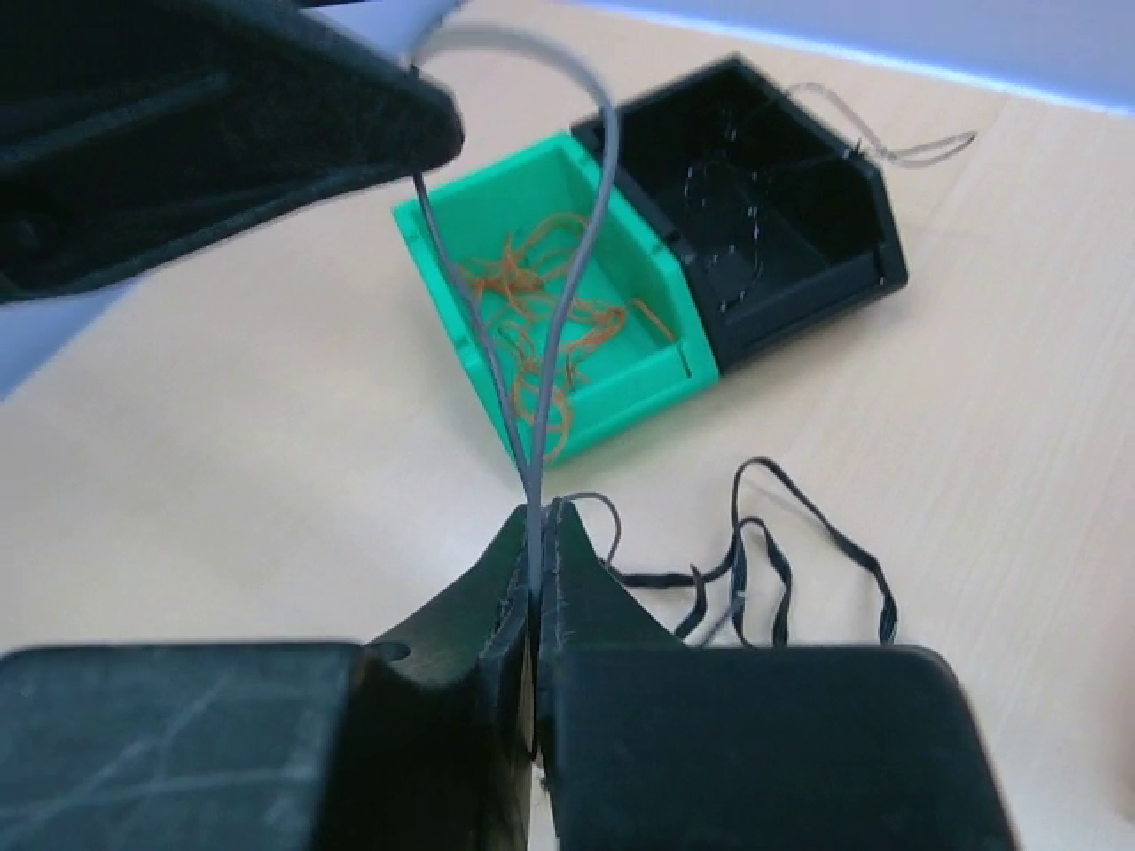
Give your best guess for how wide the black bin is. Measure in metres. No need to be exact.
0.12 m
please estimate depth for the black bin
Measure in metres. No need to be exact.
0.45 m
